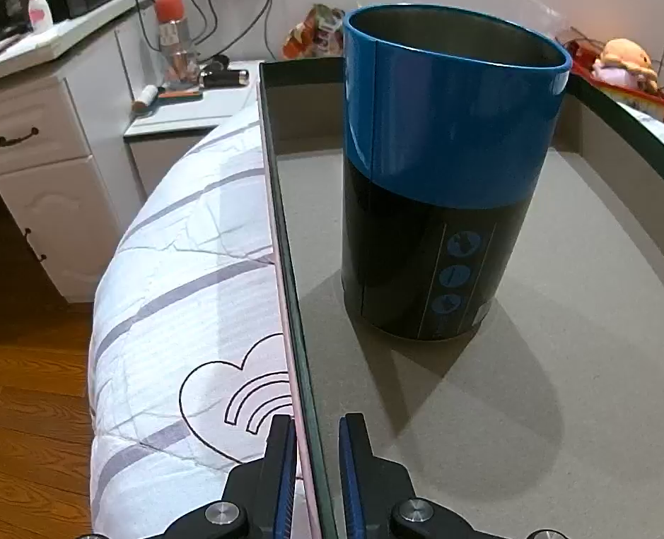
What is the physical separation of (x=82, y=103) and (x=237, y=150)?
2.147ft

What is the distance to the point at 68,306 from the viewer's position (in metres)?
1.08

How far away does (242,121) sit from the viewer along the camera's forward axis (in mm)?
301

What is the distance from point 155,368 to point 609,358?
194 mm

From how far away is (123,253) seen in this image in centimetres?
21.6

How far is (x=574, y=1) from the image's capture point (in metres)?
0.91

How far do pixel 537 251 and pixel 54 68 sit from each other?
2.657 feet

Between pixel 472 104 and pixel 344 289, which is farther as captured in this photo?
pixel 344 289

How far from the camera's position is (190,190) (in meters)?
0.24

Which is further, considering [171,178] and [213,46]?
[213,46]

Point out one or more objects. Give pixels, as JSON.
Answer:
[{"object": "pink box", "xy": [295, 345]}]

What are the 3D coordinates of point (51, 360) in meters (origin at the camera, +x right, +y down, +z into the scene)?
(-0.736, 0.224, 0.960)

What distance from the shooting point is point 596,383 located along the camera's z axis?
155 mm

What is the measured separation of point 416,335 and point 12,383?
1181 mm

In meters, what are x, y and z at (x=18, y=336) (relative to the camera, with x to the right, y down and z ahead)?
(-0.898, 0.170, 1.010)

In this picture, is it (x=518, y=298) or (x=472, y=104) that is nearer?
(x=472, y=104)

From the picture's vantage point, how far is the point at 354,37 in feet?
0.34

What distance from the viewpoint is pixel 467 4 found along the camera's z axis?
3.200ft
